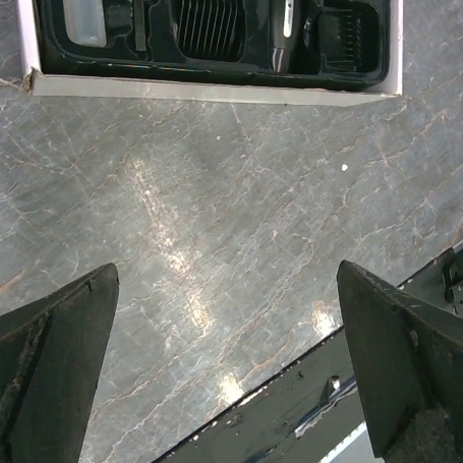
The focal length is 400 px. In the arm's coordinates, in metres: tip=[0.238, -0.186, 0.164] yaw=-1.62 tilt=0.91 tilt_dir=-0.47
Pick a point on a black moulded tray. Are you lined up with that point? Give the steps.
Black moulded tray: at (209, 36)
Where the gripper would land, going straight down: (128, 232)
Gap right in the picture ~ 0.040 m
Gap up in the picture ~ 0.125 m
Picture right, in the arm's axes = (cos(yaw), sin(yaw)) = (cos(-1.62), sin(-1.62)) = (-0.049, -0.999)
Picture up, in the arm's axes = (-sin(yaw), cos(yaw)) = (0.999, -0.049)
Move = gap right * picture right + gap up * picture up = 0.040 * (-0.049, -0.999) + 0.125 * (0.999, -0.049) = (0.123, -0.046) m
Target = tip + move = (0.238, -0.186) + (0.123, -0.046) = (0.361, -0.232) m
Distance to move = sqrt(0.123**2 + (-0.046)**2) = 0.131 m
Lined up (within 0.02 m)? 0.131 >= 0.02, so no
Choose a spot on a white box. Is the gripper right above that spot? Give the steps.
White box: at (41, 83)
Where the gripper would land, going straight down: (128, 232)
Gap right in the picture ~ -0.055 m
Gap up in the picture ~ 0.089 m
Picture right, in the arm's axes = (cos(yaw), sin(yaw)) = (cos(-1.62), sin(-1.62)) = (-0.049, -0.999)
Picture up, in the arm's axes = (-sin(yaw), cos(yaw)) = (0.999, -0.049)
Move = gap right * picture right + gap up * picture up = -0.055 * (-0.049, -0.999) + 0.089 * (0.999, -0.049) = (0.092, 0.051) m
Target = tip + move = (0.238, -0.186) + (0.092, 0.051) = (0.330, -0.135) m
Distance to move = sqrt(0.092**2 + 0.051**2) = 0.105 m
Lined up (within 0.02 m)? 0.105 >= 0.02, so no
